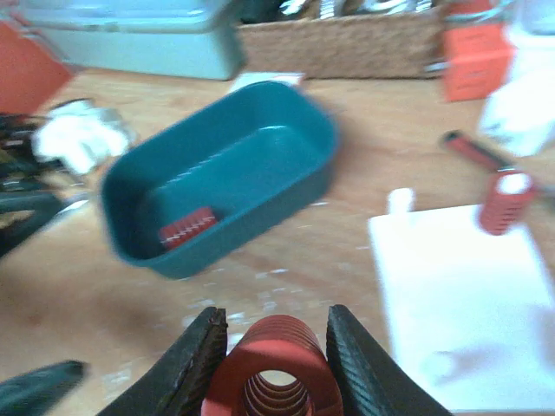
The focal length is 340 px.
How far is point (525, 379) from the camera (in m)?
0.224
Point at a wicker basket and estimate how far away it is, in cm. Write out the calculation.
Location: (351, 47)
Endpoints: (248, 60), (438, 41)
Apparent size = sqrt((438 - 248)^2 + (60 - 41)^2) = 191 px
Actual size ≈ 24.7 cm
Depth = focal length * actual size / apparent size = 340 * 24.7 / 191 = 44.0 cm
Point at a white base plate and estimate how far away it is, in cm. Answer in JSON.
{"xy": [469, 296], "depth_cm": 26.1}
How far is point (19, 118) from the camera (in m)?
0.605
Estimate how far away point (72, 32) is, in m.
0.572
